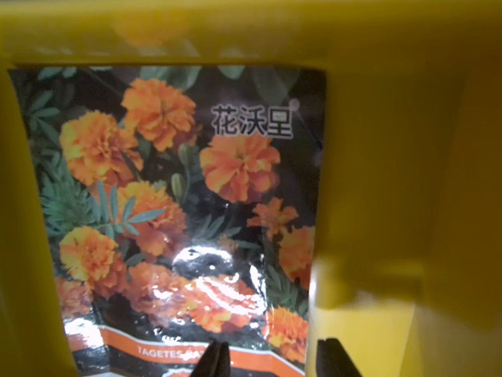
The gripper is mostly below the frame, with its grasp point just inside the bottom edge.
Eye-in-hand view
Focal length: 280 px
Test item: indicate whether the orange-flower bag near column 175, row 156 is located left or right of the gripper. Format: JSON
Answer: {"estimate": "left"}
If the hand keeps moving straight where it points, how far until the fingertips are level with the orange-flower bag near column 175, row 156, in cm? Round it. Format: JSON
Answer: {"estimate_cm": 4}
